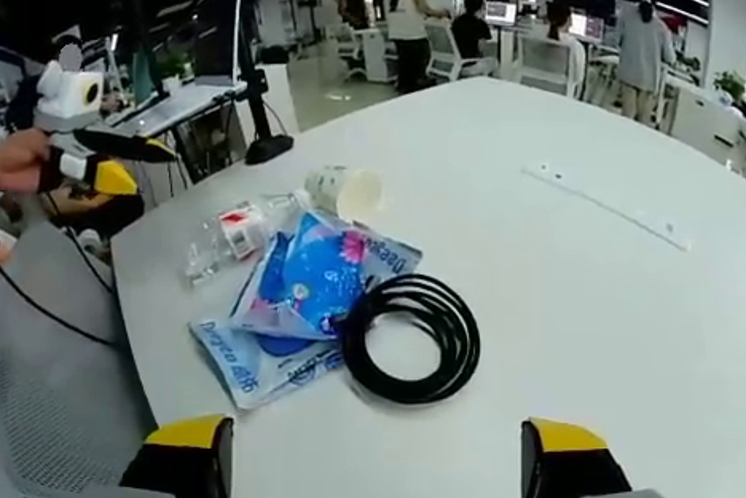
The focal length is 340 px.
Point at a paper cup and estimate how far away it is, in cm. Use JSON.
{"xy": [346, 192], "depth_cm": 38.3}
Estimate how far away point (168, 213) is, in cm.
51.4
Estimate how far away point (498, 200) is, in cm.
42.3
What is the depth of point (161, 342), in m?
0.302
